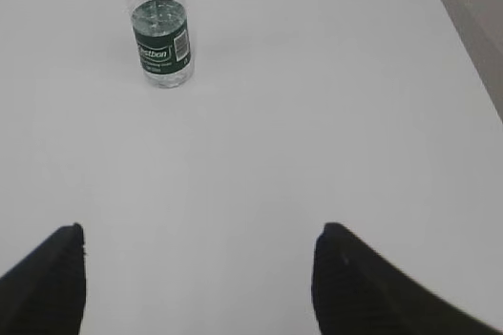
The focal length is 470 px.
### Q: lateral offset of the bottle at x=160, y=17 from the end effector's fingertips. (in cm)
left 2.6 centimeters

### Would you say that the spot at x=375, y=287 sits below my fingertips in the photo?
yes

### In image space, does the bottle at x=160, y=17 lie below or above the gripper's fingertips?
above

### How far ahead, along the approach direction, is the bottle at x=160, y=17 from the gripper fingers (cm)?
approximately 36.5 centimeters

